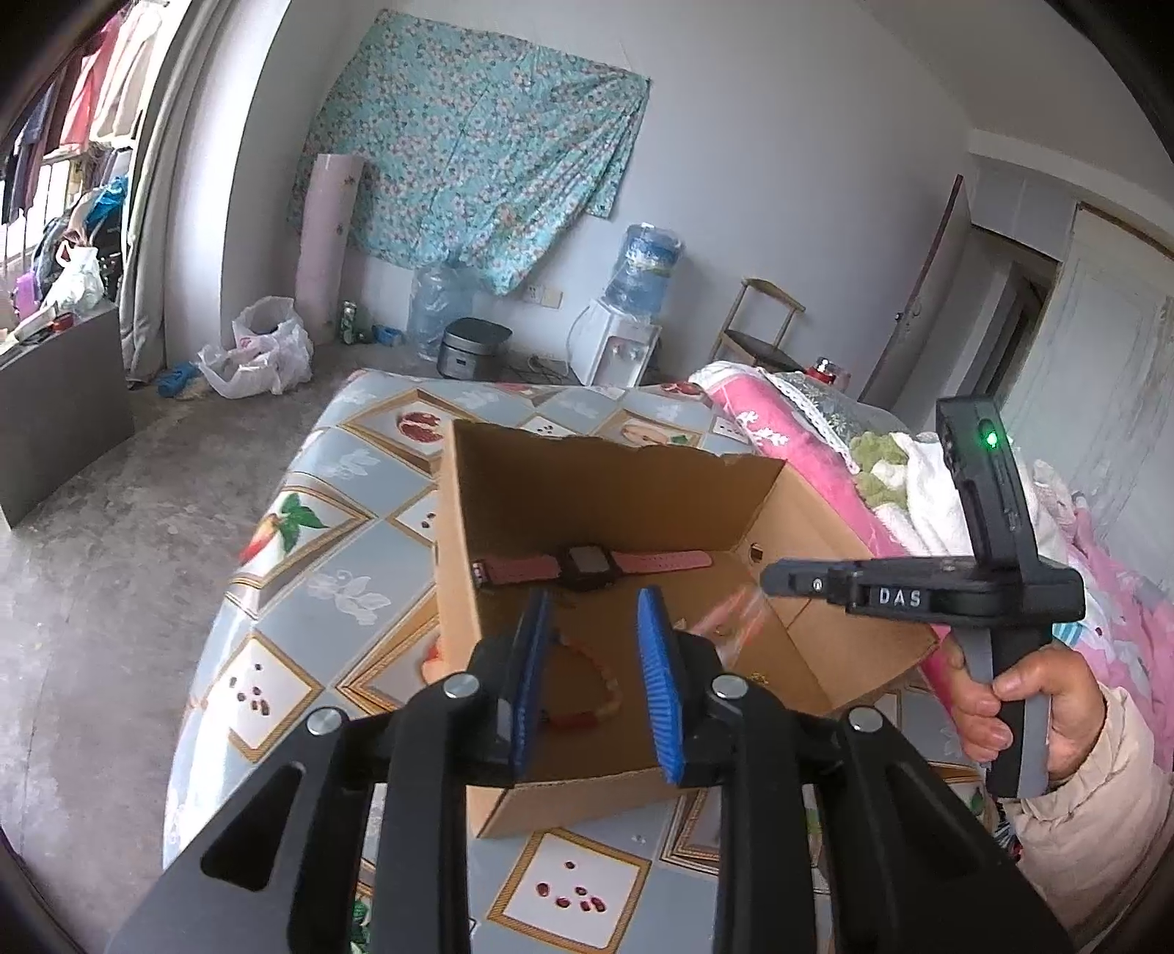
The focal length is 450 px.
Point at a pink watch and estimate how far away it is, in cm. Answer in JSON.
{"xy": [585, 568], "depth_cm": 33.9}
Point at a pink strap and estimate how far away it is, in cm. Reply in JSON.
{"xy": [633, 564], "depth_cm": 37.4}
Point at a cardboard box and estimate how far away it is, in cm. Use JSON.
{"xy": [515, 492], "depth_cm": 31.2}
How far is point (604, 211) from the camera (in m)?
1.663
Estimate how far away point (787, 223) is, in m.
1.771
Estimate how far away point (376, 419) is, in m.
0.439
